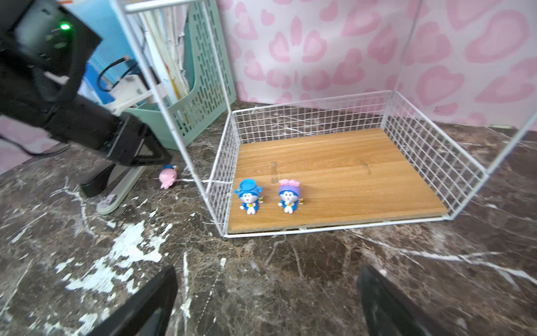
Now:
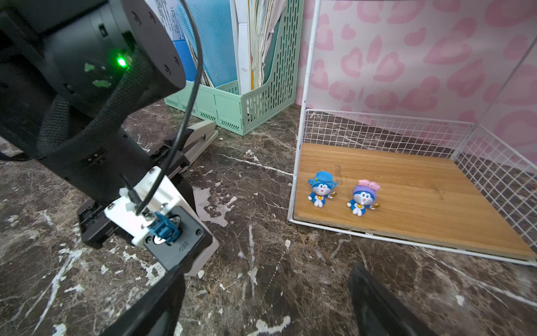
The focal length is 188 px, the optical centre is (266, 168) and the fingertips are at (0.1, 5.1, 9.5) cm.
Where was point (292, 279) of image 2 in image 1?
[226, 301]
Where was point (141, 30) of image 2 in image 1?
out of view
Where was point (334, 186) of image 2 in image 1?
[260, 191]
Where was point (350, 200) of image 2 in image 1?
[280, 200]
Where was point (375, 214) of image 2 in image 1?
[307, 207]
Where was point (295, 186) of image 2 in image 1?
[231, 196]
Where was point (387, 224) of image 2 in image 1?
[317, 215]
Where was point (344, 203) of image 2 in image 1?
[277, 203]
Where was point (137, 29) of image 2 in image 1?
out of view
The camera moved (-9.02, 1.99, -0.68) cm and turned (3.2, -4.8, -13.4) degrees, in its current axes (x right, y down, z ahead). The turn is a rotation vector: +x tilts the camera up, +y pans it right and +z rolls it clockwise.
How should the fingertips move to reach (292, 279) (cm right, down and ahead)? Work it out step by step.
In image 1: (226, 301)
Lens distortion: small
Corrected for the turn = (226, 301) rotated by (-3.2, 4.8, 13.4) degrees = (209, 303)
Shift in x = 209 - 292 = -83 px
Pixels from centre = 209 - 266 = -57 px
Depth = (focal length * move right - pixels from centre * move ahead) / shift = (188 * (-9.02) - (-57) * (-0.68)) / (-83) = (-1695.76 - 38.76) / (-83) = -1734.52 / (-83) = 20.9 cm
Right of the camera ~ 2.9 cm
Down from the camera ~ 11.5 cm
Offset = (right, down, depth) - fingertips = (2.9, 11.5, 20.9) - (0.1, 5.1, 9.5) = (2.8, 6.4, 11.4) cm
Between the fingers? no
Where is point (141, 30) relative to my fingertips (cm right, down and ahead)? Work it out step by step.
In image 1: out of view, so can't triangulate
Depth by eye ~ 10.9 cm
Right of the camera ~ -7.2 cm
Down from the camera ~ -7.5 cm
Offset = (right, down, depth) - fingertips = (-7.2, -7.5, 10.9) - (0.1, 5.1, 9.5) = (-7.3, -12.6, 1.4) cm
Between the fingers? no
